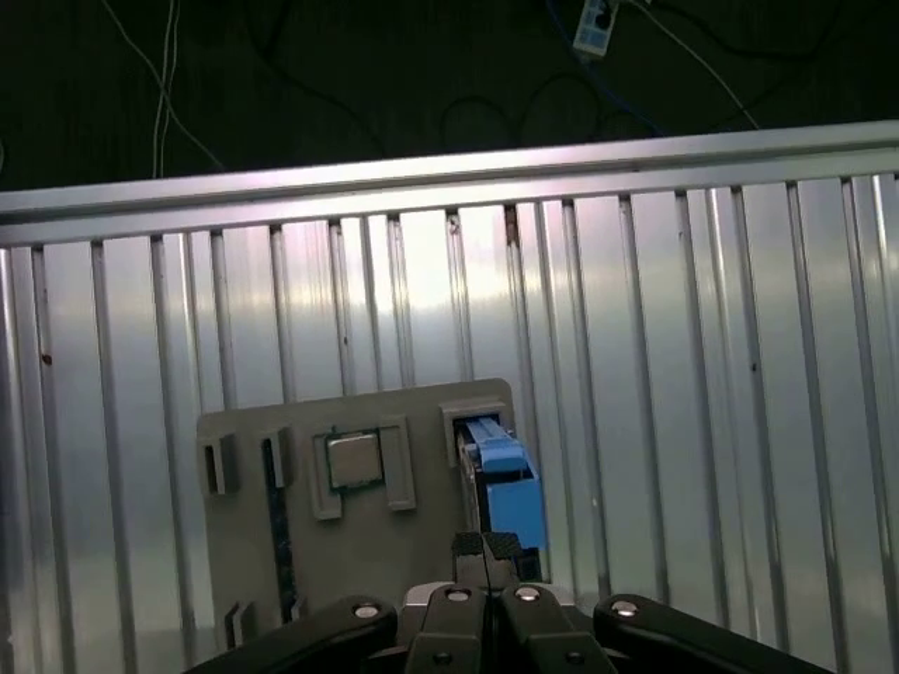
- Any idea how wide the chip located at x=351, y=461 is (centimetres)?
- 3.2 centimetres
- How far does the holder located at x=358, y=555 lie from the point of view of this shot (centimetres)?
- 36.3 centimetres
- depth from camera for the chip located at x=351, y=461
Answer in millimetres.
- 355 millimetres
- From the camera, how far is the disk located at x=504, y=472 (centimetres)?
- 21.7 centimetres
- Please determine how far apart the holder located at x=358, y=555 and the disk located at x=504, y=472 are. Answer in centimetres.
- 18.8 centimetres
